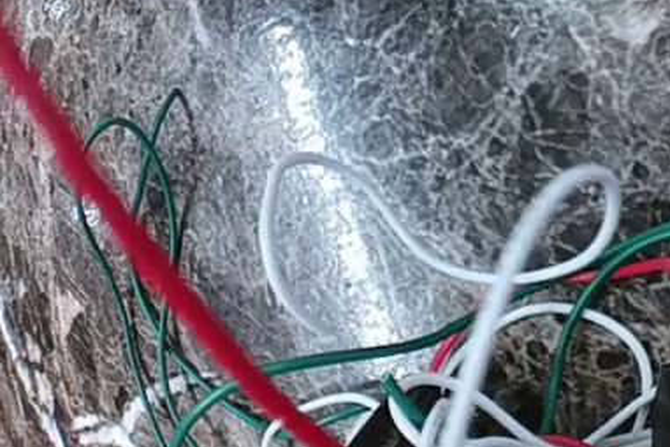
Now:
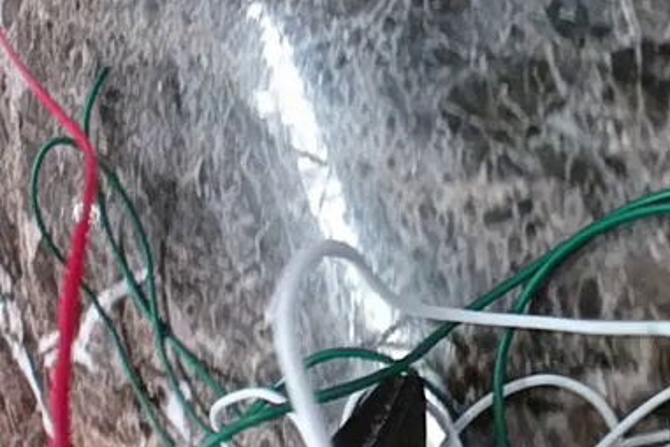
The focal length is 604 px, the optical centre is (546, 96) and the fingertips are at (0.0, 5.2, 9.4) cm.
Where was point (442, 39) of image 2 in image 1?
[556, 169]
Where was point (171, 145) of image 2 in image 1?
[234, 246]
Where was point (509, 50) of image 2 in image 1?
[631, 188]
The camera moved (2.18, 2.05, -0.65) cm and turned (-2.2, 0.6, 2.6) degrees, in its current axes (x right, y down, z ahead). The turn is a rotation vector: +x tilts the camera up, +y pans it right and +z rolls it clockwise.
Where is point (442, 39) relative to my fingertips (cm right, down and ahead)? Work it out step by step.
Same point in image 1: (556, 169)
Lens distortion: small
With the camera's turn undone = (556, 169) rotated by (2.2, -0.6, -2.6) degrees = (552, 145)
Shift in x = 552 - 442 = 110 px
Pixels from centre = 552 - 546 = 6 px
Depth = (focal length × move right - pixels from centre × move ahead) / shift = (604 × 2.18 - 6 × (-0.65)) / 110 = (1316.72 - (-3.9)) / 110 = 1320.62 / 110 = 12.0 cm
Right of the camera = (x - centre x) × depth / focal length = (442 - 546) × 12.0 / 604 = -2.1 cm
Down from the camera = (y - centre y) × depth / focal length = (39 - 96) × 12.0 / 604 = -1.1 cm
Offset = (right, down, depth) - fingertips = (-2.1, -1.1, 12.0) - (0.0, 5.2, 9.4) = (-2.1, -6.3, 2.6) cm
Between the fingers? no
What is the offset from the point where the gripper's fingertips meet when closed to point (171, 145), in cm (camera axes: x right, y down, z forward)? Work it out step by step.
Same point in image 1: (234, 246)
Lens distortion: too large to triangulate
Estimated depth ≈ 12.9 cm
Right of the camera ≈ -9.2 cm
Down from the camera ≈ 1.2 cm
Offset = (right, down, depth) - fingertips = (-9.2, 1.2, 12.9) - (0.0, 5.2, 9.4) = (-9.2, -4.0, 3.5) cm
Between the fingers? no
